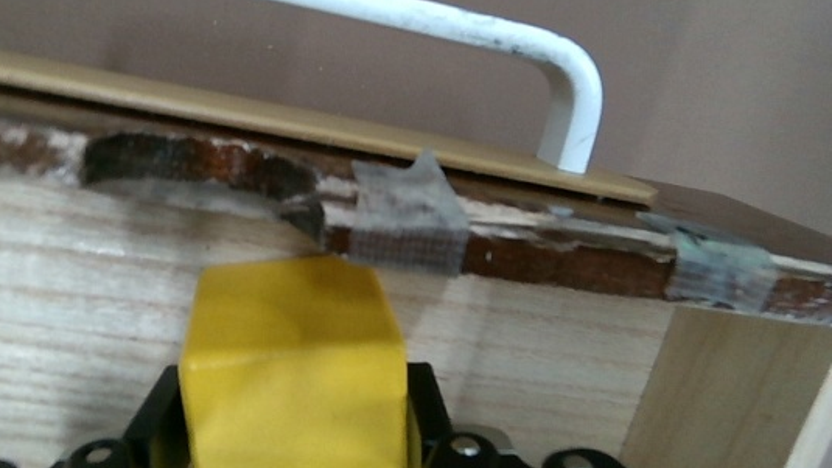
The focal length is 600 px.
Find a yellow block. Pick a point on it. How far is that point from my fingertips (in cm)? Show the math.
Where the fingertips would meet: pixel (298, 391), depth ≈ 16.4 cm
Yellow block: pixel (288, 395), depth ≈ 13.5 cm
Forward = object depth − fingertip depth = 13.5 − 16.4 = -2.9 cm
Right of the fingertips ≈ 0.0 cm
Down from the fingertips ≈ -1.0 cm
Distance = √(forward² + right² + down²) = √((-2.9)² + 0.0² + (-1.0)²) = 3.1 cm
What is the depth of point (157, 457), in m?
0.124
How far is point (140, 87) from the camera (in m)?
0.119
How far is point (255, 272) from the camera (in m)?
0.167
